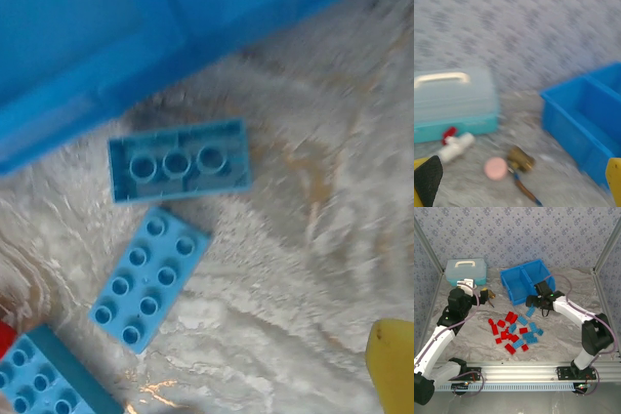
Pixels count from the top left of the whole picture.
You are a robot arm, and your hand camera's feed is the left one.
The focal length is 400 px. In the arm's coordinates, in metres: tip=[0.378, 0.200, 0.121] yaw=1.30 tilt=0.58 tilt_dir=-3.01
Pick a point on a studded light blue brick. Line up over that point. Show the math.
Studded light blue brick: at (149, 278)
Where the gripper would land: (224, 281)
Error right in the image ≈ -0.032 m
Error up in the image ≈ 0.004 m
Image right, in the arm's axes = (cos(yaw), sin(yaw)) = (cos(1.30), sin(1.30)) = (0.267, 0.964)
Image up, in the arm's axes = (-sin(yaw), cos(yaw)) = (-0.964, 0.267)
Move = error right × image right + error up × image up = -0.032 × (0.267, 0.964) + 0.004 × (-0.964, 0.267) = (-0.012, -0.030) m
New position = tip + move = (0.378, 0.200) + (-0.012, -0.030) = (0.366, 0.170) m
Length of the move = √((-0.012)² + (-0.030)²) = 0.032 m
Lined up before the move (within 0.02 m)? 0.032 ≥ 0.02, so no
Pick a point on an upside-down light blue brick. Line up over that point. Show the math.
Upside-down light blue brick: at (179, 162)
Where the gripper would land: (224, 281)
Error right in the image ≈ -0.017 m
Error up in the image ≈ 0.058 m
Image right, in the arm's axes = (cos(yaw), sin(yaw)) = (cos(1.30), sin(1.30)) = (0.267, 0.964)
Image up, in the arm's axes = (-sin(yaw), cos(yaw)) = (-0.964, 0.267)
Move = error right × image right + error up × image up = -0.017 × (0.267, 0.964) + 0.058 × (-0.964, 0.267) = (-0.060, -0.001) m
New position = tip + move = (0.378, 0.200) + (-0.060, -0.001) = (0.318, 0.199) m
Length of the move = √((-0.060)² + (-0.001)²) = 0.060 m
Lined up before the move (within 0.02 m)? 0.060 ≥ 0.02, so no
